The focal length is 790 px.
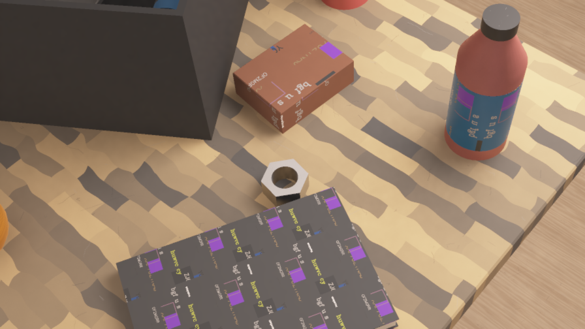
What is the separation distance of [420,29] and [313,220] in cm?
27.4

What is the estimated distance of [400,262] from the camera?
0.697 meters

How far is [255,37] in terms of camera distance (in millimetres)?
863

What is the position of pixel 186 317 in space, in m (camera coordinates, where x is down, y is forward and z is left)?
(0.128, 0.661, 0.089)

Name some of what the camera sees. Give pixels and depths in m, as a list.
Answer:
- nut [282, 173]: 0.747 m
- book [262, 275]: 0.680 m
- box [294, 78]: 0.783 m
- bottle [486, 85]: 0.667 m

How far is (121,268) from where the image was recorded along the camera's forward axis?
0.691m

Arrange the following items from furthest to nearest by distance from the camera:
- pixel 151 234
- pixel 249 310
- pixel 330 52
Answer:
pixel 330 52 → pixel 151 234 → pixel 249 310

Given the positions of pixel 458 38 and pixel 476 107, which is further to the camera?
pixel 458 38

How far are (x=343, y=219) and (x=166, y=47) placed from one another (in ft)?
0.708

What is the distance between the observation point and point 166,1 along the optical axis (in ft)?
2.735

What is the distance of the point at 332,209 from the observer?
28.11 inches

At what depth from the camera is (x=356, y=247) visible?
2.266 feet

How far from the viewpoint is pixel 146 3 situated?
899 mm

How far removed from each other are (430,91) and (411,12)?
0.375 ft

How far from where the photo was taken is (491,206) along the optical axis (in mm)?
724

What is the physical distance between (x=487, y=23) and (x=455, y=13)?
237 mm

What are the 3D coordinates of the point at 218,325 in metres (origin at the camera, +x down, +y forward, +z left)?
(0.133, 0.656, 0.061)

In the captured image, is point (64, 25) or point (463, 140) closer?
point (64, 25)
